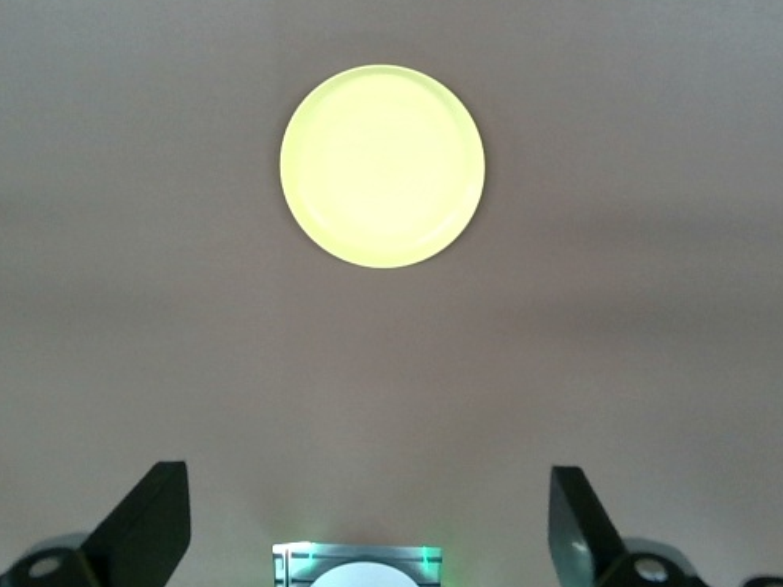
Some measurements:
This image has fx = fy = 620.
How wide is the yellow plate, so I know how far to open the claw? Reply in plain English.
Around 7.2 in across.
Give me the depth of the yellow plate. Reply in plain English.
The yellow plate sits about 22.3 in away.
